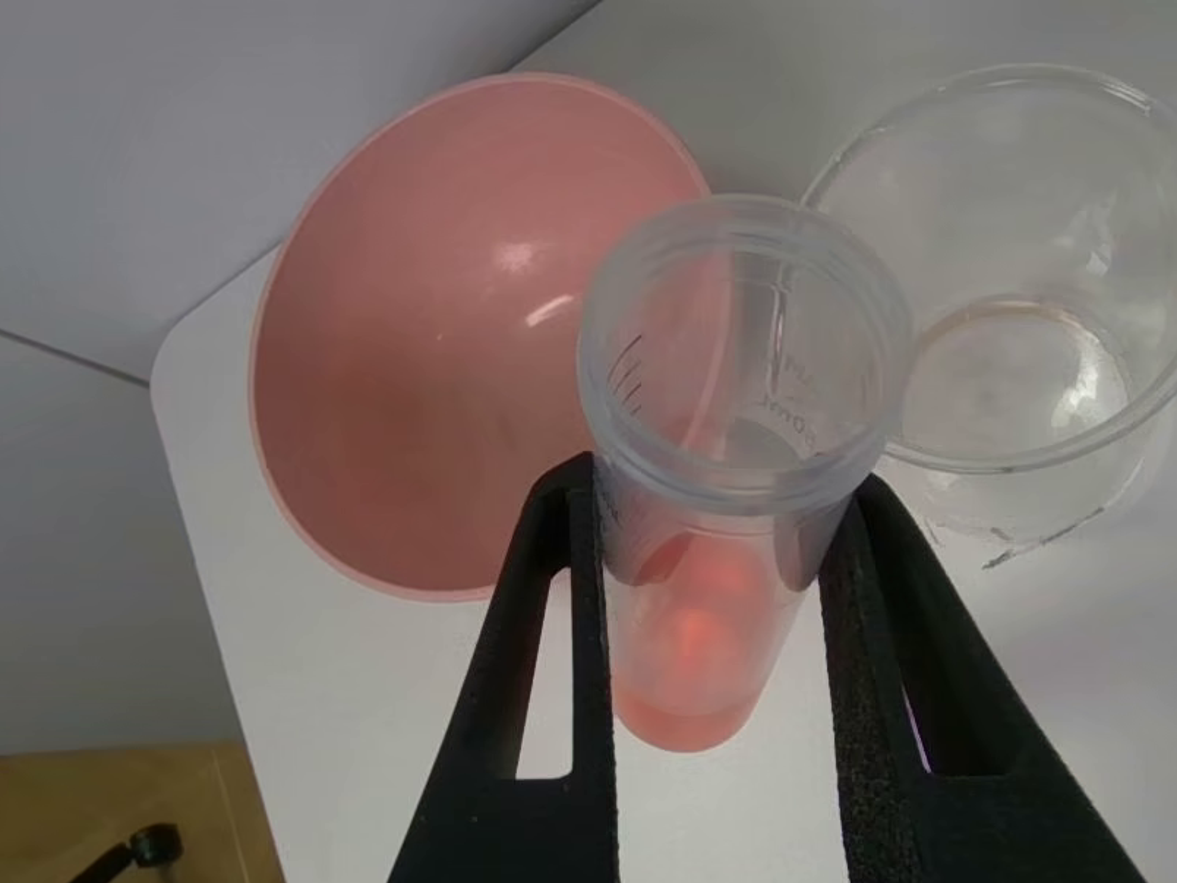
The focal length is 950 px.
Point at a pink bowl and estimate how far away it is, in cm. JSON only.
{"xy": [416, 415], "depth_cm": 32.0}
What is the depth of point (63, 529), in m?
0.505
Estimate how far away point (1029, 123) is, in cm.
18.7
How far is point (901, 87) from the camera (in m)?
0.299
